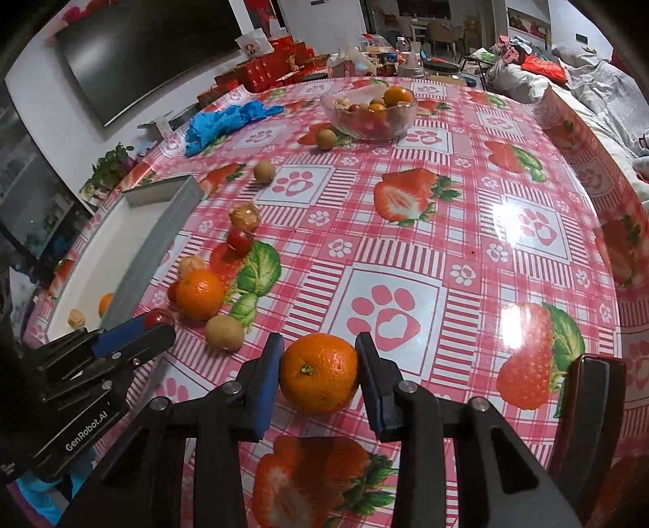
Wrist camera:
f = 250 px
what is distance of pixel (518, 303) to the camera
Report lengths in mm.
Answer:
The depth is 135 mm.
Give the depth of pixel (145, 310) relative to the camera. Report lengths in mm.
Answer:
About 211 mm.
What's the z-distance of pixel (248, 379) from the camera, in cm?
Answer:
About 8.6 cm from the camera.
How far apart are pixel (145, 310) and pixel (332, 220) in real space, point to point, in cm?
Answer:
I'd say 20.8 cm.
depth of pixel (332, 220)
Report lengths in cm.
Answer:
21.3 cm from the camera.
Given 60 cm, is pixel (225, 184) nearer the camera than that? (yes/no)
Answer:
Yes.
